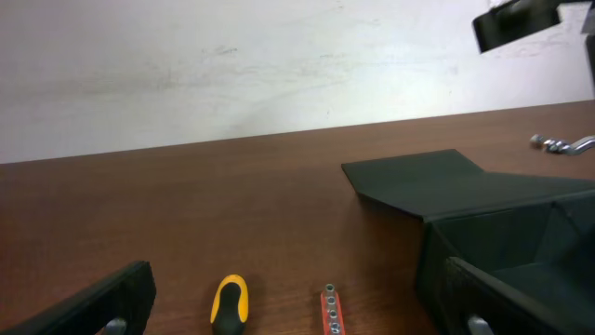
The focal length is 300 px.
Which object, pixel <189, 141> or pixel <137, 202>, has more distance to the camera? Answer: pixel <189, 141>
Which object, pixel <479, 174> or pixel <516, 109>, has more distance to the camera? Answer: pixel <516, 109>
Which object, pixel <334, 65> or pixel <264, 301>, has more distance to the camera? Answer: pixel <334, 65>
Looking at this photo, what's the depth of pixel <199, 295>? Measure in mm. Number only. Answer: 292
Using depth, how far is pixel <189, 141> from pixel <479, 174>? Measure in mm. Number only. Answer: 516
